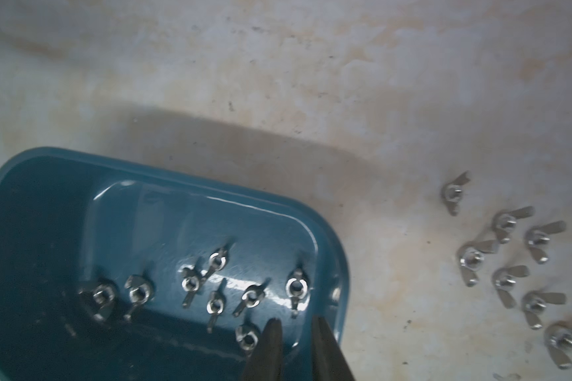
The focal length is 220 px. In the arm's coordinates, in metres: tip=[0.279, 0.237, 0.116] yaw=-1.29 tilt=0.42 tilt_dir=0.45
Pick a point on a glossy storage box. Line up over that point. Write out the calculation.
Glossy storage box: pixel (86, 217)
Where the gripper would land: (313, 247)
Gap right in the image ≈ -0.204 m
Gap up in the image ≈ 0.021 m
Image right, in the arm's axes = (cos(yaw), sin(yaw)) = (cos(-1.29), sin(-1.29)) = (0.277, -0.961)
Image up, in the arm's axes = (-sin(yaw), cos(yaw)) = (0.961, 0.277)
Move = gap right × image right + gap up × image up = -0.204 × (0.277, -0.961) + 0.021 × (0.961, 0.277) = (-0.036, 0.202) m
New position = tip + move = (0.279, 0.237) + (-0.036, 0.202) = (0.243, 0.439) m
Length of the move = √((-0.036)² + 0.202²) = 0.205 m
Lined up before moving (within 0.02 m)? 0.205 ≥ 0.02, so no
